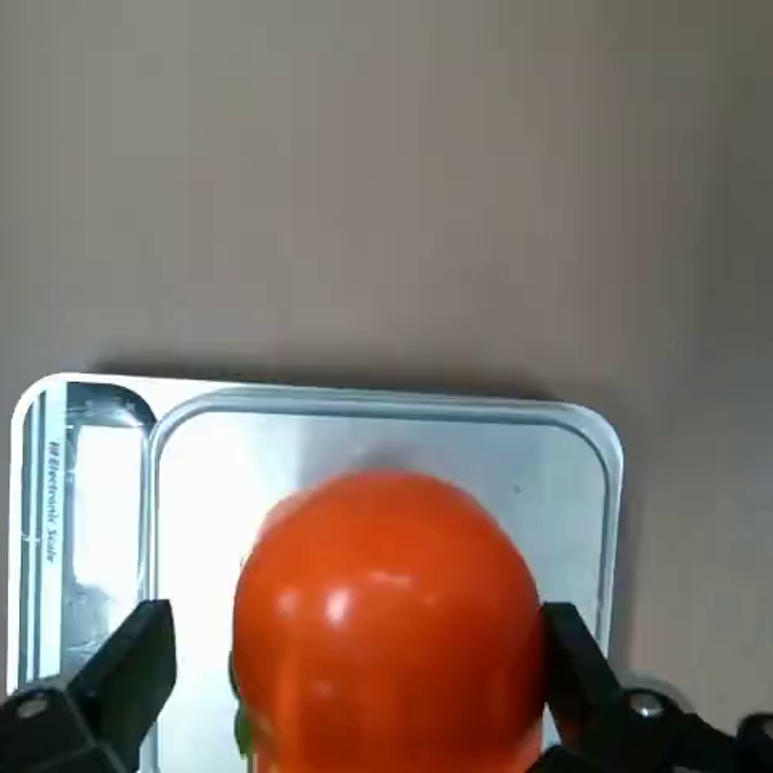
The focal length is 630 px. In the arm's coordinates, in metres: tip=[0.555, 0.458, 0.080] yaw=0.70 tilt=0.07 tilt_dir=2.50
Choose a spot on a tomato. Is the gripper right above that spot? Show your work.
Tomato: at (387, 628)
Going straight down, the gripper lands at: (362, 607)
Error right in the image ~ 0.008 m
Error up in the image ~ 0.011 m (measured in the arm's xy plane; from this camera angle, the point appears below the landing spot)
Image right, in the arm's axes = (cos(yaw), sin(yaw)) = (cos(0.70), sin(0.70)) = (0.765, 0.644)
Image up, in the arm's axes = (-sin(yaw), cos(yaw)) = (-0.644, 0.765)
Move = error right * image right + error up * image up = 0.008 * (0.765, 0.644) + 0.011 * (-0.644, 0.765) = (-0.001, 0.014) m
Target = tip + move = (0.555, 0.458) + (-0.001, 0.014) = (0.554, 0.472) m
Distance to move = sqrt((-0.001)**2 + 0.014**2) = 0.014 m
Lined up (within 0.02 m)? 0.014 < 0.02, so yes
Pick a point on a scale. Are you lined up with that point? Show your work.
Scale: at (208, 500)
Going straight down, the gripper lands at: (362, 607)
Error right in the image ~ -0.051 m
Error up in the image ~ 0.018 m
Image right, in the arm's axes = (cos(yaw), sin(yaw)) = (cos(0.70), sin(0.70)) = (0.765, 0.644)
Image up, in the arm's axes = (-sin(yaw), cos(yaw)) = (-0.644, 0.765)
Move = error right * image right + error up * image up = -0.051 * (0.765, 0.644) + 0.018 * (-0.644, 0.765) = (-0.051, -0.019) m
Target = tip + move = (0.555, 0.458) + (-0.051, -0.019) = (0.504, 0.439) m
Distance to move = sqrt((-0.051)**2 + (-0.019)**2) = 0.054 m
Lined up (within 0.02 m)? 0.054 >= 0.02, so no
